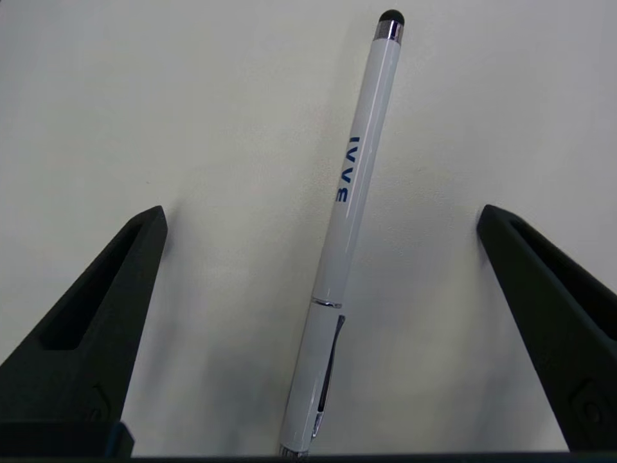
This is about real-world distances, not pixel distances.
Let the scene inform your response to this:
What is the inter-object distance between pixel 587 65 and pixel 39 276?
0.628ft

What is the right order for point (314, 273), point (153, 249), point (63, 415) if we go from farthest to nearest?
point (314, 273)
point (153, 249)
point (63, 415)

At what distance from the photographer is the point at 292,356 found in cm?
13.1

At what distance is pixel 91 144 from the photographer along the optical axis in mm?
138

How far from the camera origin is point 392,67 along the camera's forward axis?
133mm

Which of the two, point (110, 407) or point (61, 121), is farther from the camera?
point (61, 121)

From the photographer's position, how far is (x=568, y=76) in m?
0.134

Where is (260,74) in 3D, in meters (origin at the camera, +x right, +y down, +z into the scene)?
(-0.016, -0.052, 0.137)

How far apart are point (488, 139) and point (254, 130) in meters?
0.075

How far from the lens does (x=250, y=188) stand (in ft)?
0.443

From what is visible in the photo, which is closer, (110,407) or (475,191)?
(110,407)

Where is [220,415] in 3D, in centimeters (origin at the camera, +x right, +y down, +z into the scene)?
(-2.8, 5.9, 13.1)

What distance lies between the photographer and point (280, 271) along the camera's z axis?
13.3cm

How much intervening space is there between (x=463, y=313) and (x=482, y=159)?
49 millimetres

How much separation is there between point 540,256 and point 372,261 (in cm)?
4.8

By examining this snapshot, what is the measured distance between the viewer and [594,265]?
130mm

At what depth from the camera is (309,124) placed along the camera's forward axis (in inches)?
5.34
